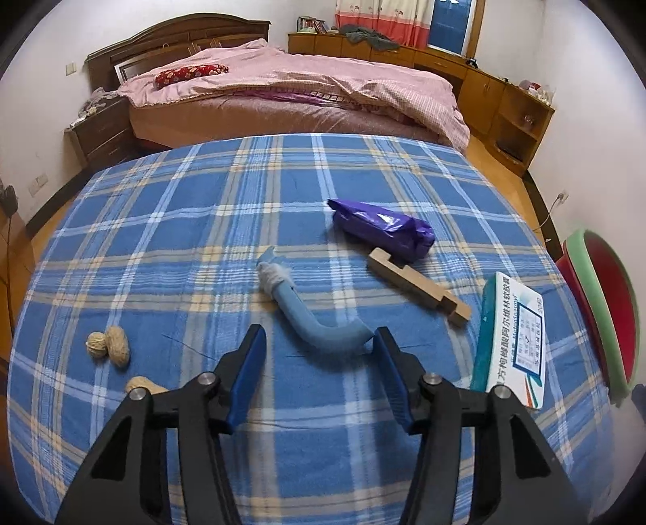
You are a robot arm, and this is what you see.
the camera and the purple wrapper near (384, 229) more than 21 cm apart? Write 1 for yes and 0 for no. 0
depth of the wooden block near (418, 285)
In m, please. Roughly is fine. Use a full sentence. From where the picture was taken, the wooden block near (418, 285) is about 0.14 m away.
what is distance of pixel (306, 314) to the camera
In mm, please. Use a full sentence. From the viewpoint of this photo, pixel (306, 314) is 124 mm away.
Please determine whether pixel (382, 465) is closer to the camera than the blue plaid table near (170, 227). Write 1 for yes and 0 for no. 1
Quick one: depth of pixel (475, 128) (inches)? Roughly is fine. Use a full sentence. Along the camera's viewing axis, pixel (475, 128) is 81 in out.
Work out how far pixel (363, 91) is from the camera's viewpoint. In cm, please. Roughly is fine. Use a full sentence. Along the camera's viewing axis, pixel (363, 91) is 62 cm out.
